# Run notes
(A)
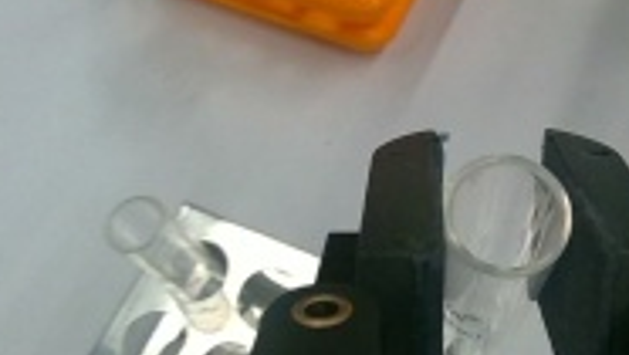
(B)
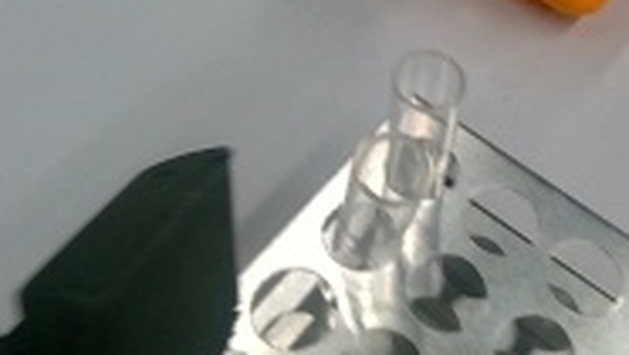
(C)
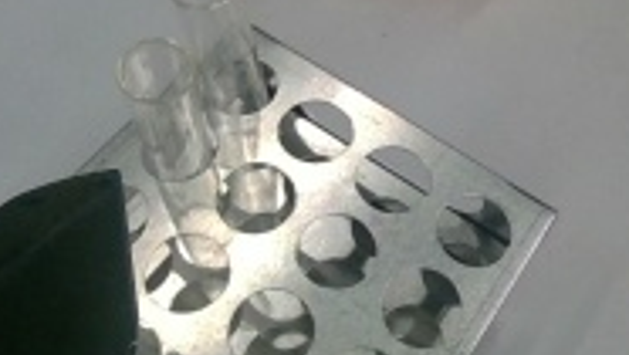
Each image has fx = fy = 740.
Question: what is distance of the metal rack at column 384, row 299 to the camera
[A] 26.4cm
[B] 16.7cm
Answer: B

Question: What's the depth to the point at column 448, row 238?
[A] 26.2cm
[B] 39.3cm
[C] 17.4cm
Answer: C

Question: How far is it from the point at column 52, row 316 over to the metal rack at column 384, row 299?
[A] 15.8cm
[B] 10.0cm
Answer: B

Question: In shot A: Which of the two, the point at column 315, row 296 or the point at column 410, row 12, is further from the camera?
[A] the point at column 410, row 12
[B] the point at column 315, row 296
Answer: A

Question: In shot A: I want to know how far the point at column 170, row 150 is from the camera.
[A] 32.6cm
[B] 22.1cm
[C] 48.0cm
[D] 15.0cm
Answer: A

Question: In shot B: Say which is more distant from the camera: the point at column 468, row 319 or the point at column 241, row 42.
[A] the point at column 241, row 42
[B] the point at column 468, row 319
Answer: A

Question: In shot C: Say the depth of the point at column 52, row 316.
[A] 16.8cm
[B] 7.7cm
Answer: B

